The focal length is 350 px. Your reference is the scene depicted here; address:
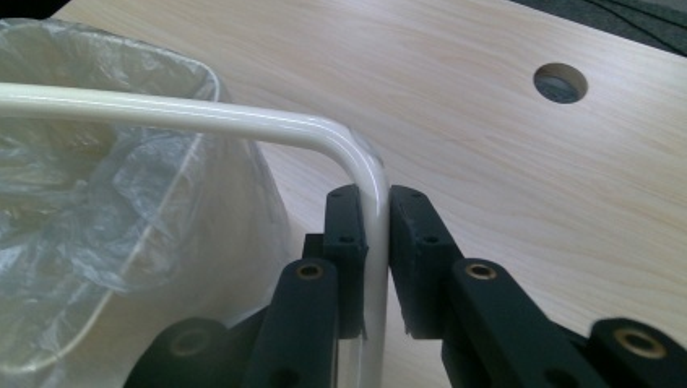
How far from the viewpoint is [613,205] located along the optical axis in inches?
11.40

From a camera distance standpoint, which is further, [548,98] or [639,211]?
[548,98]

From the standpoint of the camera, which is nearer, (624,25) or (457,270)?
(457,270)

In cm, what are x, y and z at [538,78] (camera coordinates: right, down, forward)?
(19.1, -11.3, 34.4)

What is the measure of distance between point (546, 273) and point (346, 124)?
0.21 metres

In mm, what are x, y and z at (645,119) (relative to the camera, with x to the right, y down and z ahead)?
(274, -68, 319)

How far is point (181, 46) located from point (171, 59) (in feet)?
0.78

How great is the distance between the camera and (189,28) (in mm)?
396

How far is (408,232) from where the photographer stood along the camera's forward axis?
0.264 ft

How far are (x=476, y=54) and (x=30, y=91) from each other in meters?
0.36

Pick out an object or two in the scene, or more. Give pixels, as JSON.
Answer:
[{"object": "bag", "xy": [98, 184]}, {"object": "ring", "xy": [200, 117]}]

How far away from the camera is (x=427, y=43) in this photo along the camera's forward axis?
0.37 m

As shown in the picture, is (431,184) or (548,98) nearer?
(431,184)

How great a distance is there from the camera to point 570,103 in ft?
1.09

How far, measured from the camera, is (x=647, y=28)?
1182mm

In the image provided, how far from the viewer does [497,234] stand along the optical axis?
28.5 cm

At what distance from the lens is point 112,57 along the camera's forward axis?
0.649 feet

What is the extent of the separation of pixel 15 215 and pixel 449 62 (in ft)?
1.21
